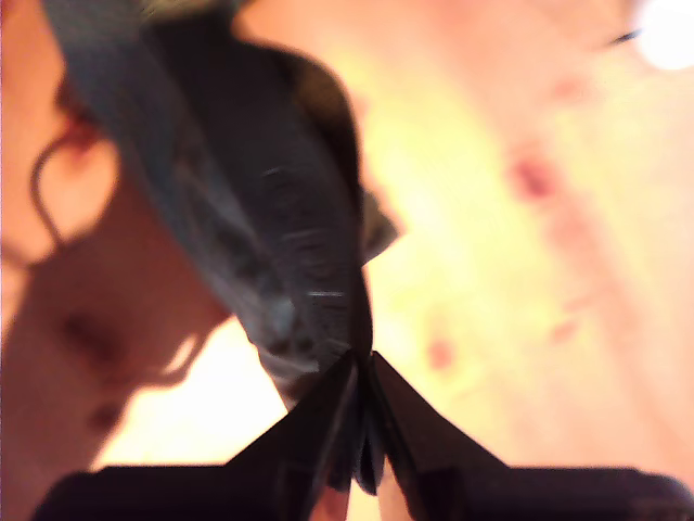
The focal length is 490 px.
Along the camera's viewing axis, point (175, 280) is 29.1 centimeters out.
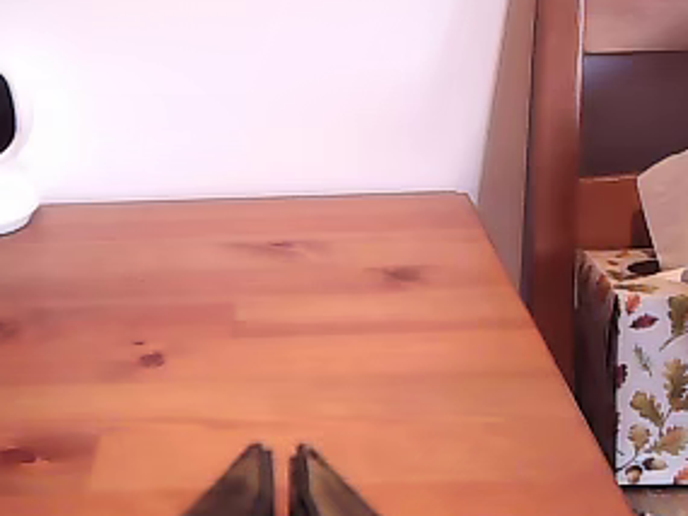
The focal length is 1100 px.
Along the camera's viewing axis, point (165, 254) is 72.4 centimeters out.
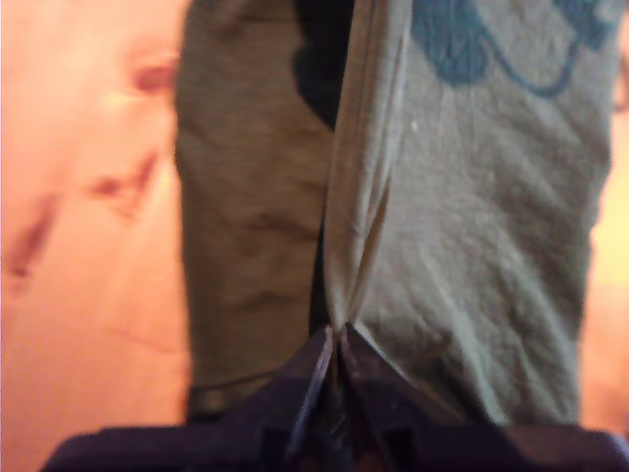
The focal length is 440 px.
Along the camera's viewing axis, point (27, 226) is 26.0 centimeters out.
